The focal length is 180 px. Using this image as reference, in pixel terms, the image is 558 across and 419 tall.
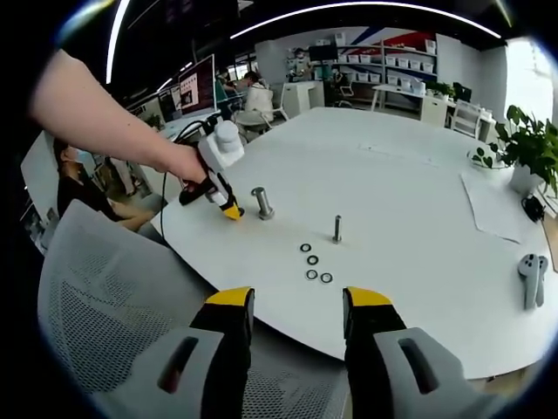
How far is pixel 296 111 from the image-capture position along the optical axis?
11.202 feet

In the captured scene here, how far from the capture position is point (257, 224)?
1.254 ft

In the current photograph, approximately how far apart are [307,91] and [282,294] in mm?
4171

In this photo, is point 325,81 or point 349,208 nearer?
point 349,208

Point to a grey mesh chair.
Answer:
(105, 297)

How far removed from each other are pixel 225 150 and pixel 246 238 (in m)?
0.17

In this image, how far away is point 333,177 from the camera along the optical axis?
467mm

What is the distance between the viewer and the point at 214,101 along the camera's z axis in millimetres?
580

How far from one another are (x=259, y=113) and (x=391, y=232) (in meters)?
2.30

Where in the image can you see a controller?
(530, 276)

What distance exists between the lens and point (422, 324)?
0.572 ft

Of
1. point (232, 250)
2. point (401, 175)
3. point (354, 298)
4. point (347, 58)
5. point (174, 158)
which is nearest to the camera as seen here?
point (354, 298)

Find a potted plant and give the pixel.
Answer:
(527, 148)

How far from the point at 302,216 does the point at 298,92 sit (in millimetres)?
3710

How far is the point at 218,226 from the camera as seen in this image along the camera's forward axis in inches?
15.66

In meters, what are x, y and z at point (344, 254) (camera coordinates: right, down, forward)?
(0.094, 0.079, 0.296)

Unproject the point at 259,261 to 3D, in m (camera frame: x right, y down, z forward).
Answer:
(-0.054, 0.094, 0.314)

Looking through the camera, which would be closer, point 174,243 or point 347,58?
point 174,243

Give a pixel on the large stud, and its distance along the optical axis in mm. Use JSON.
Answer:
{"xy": [261, 203], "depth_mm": 369}

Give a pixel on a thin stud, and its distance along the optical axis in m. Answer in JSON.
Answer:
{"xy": [336, 229], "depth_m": 0.298}

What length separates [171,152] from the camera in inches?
9.82

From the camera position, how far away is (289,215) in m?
0.39
